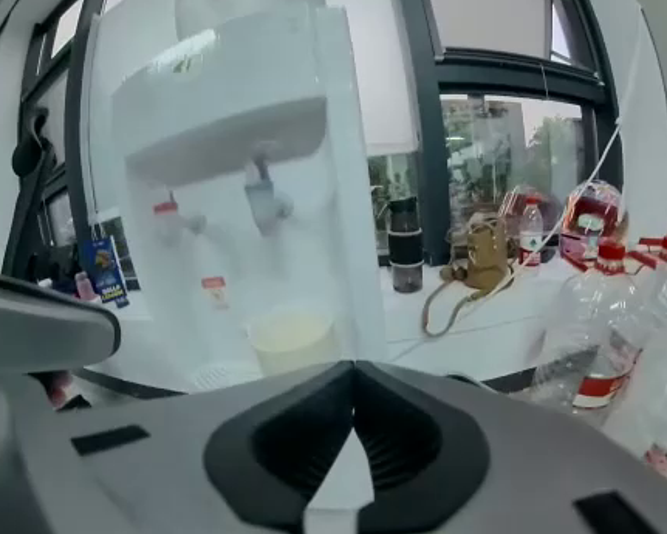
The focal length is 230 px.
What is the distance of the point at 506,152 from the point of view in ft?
2.283

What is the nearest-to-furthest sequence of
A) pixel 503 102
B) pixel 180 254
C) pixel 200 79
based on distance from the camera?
pixel 200 79, pixel 180 254, pixel 503 102

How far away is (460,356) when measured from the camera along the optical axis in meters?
0.565

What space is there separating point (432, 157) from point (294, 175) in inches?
22.31

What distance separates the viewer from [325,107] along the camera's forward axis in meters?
0.177

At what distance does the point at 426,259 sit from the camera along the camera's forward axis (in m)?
0.728

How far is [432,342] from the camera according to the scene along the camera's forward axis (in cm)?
56.3

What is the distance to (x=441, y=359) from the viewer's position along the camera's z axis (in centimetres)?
57.5

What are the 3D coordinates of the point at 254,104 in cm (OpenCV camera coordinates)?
(-7.3, -14.2, 17.6)

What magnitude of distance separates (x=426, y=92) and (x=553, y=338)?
80.7 centimetres

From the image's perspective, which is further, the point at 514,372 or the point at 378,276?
the point at 514,372

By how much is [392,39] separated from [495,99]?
44.1 cm

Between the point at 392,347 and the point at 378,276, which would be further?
the point at 392,347

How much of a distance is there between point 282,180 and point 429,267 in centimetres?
60.7

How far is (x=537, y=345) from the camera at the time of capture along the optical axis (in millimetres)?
525

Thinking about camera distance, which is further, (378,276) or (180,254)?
(180,254)

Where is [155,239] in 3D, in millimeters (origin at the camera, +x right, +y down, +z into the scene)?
(-220, -30, 254)

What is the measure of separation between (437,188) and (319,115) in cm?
57.2

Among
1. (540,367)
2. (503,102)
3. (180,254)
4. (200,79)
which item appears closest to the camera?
(200,79)

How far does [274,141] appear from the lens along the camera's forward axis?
0.208 meters

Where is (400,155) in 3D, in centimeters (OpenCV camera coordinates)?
(20.9, -35.3, 67.4)

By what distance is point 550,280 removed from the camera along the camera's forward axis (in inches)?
19.01

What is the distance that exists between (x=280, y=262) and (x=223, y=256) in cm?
7.2
